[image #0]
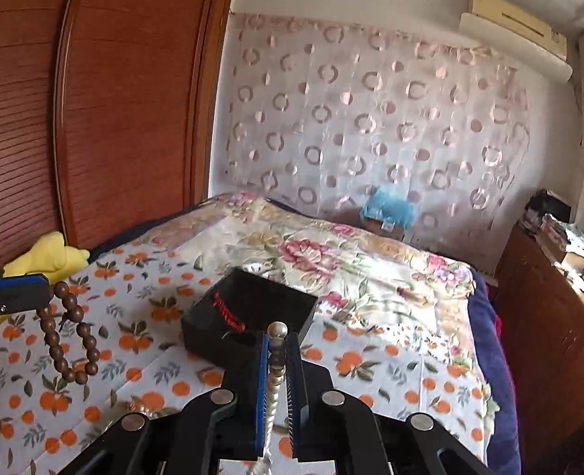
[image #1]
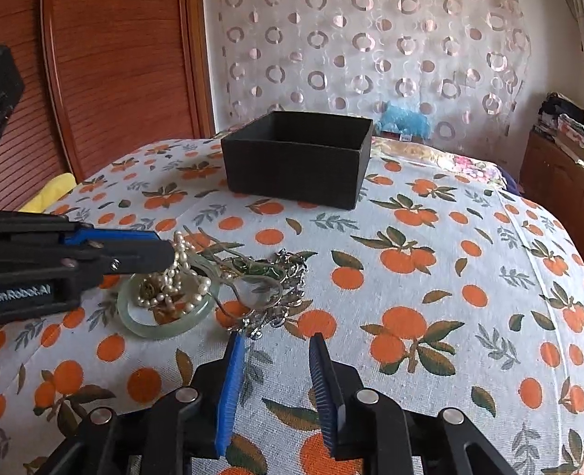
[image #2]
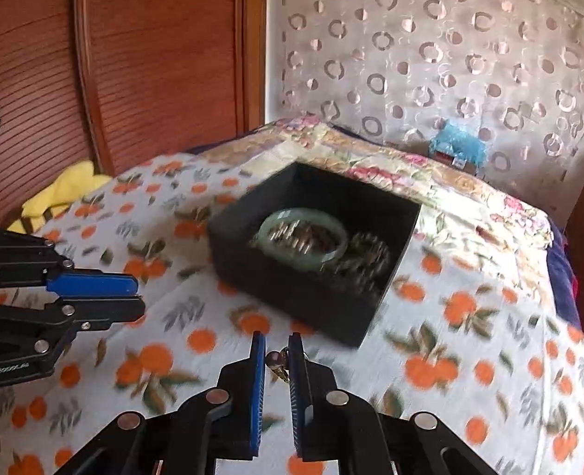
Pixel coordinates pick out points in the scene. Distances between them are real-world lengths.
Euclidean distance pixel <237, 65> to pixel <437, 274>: 4.1 feet.
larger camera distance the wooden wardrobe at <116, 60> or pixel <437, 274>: The wooden wardrobe at <116, 60>.
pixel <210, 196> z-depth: 1.1 feet.
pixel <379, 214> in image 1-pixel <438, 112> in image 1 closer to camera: Pixel <379, 214> in image 1.
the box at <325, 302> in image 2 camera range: 0.6 feet.
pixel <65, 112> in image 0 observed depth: 2.1 feet.
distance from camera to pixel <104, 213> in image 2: 1.0 feet.
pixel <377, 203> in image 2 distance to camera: 0.8 feet.
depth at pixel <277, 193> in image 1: 0.9 feet.
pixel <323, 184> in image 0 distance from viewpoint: 7.1 feet.
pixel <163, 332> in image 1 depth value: 0.5 feet.
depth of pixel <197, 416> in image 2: 0.2 feet.
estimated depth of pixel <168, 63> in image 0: 3.2 feet.
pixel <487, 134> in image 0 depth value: 5.1 feet.
